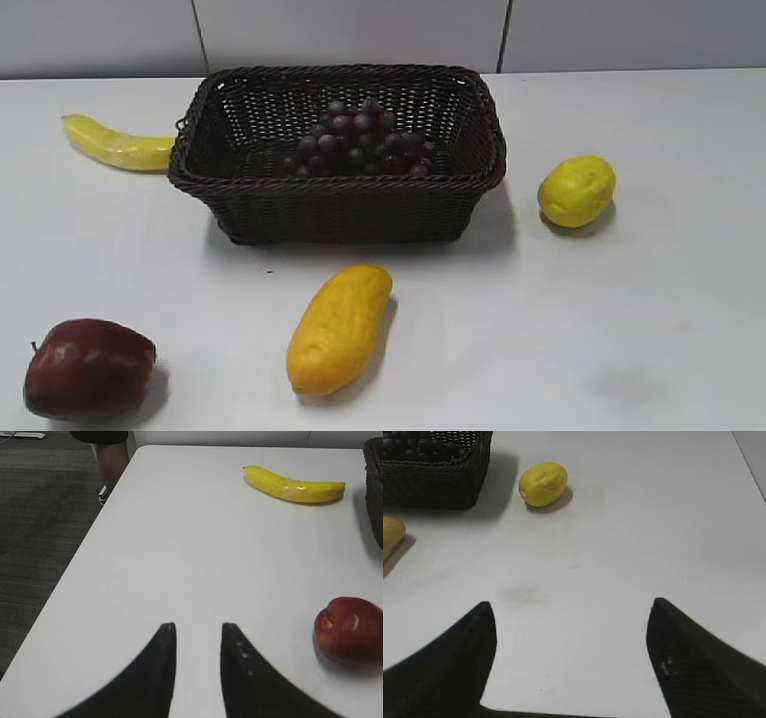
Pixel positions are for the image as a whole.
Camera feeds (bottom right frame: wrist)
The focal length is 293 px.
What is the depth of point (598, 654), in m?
0.328
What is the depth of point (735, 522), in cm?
45.0
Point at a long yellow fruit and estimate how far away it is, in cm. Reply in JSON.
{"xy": [390, 536], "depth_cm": 38.6}
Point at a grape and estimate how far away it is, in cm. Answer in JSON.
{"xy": [419, 445], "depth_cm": 47.9}
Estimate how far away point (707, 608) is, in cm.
36.2
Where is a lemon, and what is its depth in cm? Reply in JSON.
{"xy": [542, 484], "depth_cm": 43.5}
